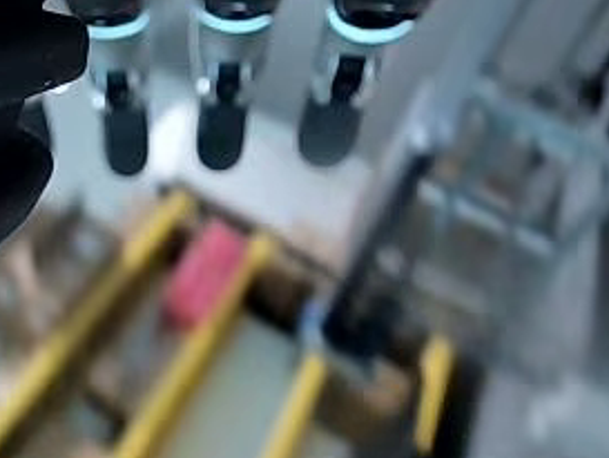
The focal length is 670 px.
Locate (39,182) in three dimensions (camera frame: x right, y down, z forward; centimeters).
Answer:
(-2.8, -0.5, 6.8)

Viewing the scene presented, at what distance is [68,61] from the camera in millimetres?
63

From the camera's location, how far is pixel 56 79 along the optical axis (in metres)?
0.062

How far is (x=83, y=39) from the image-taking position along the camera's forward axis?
6.6cm

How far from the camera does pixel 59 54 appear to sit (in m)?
0.061

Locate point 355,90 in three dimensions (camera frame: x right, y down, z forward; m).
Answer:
(0.011, -0.031, 0.159)

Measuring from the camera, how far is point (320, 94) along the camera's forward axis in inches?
6.40

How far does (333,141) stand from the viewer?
0.206 meters

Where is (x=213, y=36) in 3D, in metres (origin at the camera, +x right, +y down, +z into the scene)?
(-0.019, -0.041, 0.147)

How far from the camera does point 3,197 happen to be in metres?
0.062

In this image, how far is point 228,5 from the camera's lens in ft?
0.430

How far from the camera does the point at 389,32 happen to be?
13.7cm
